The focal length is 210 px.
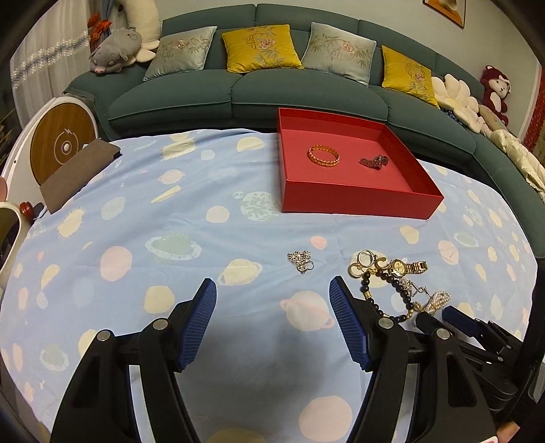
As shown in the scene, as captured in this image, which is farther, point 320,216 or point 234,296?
point 320,216

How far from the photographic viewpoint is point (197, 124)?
85.5 cm

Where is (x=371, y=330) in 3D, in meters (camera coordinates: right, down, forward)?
(0.039, 0.040, 0.071)

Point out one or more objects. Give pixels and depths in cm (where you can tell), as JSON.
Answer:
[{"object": "small silver brooch", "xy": [300, 260], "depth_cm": 21.6}, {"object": "gold watch", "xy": [405, 266], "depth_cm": 21.1}, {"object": "gold bracelet", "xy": [324, 155]}, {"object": "dark bead bracelet", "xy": [388, 293]}, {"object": "red tray", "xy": [361, 198], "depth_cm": 23.5}, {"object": "pearl bracelet", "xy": [438, 301]}]

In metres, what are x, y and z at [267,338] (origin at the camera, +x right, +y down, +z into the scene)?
(-0.006, 0.094, 0.165)

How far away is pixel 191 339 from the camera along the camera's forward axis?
0.248 ft

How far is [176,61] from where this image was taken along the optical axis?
82.6 cm

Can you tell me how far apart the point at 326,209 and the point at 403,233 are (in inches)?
4.51

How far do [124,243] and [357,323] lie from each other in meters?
0.255

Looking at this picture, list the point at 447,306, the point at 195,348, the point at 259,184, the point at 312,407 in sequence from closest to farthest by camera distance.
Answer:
the point at 195,348 → the point at 312,407 → the point at 447,306 → the point at 259,184

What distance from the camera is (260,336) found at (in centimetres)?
16.5

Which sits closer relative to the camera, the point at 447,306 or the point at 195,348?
the point at 195,348

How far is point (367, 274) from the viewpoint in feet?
0.670

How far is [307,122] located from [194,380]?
0.438 m

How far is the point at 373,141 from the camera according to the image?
0.404 m

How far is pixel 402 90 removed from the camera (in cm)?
87.8

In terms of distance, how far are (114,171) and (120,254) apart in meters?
0.196

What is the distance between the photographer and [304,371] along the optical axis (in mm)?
146
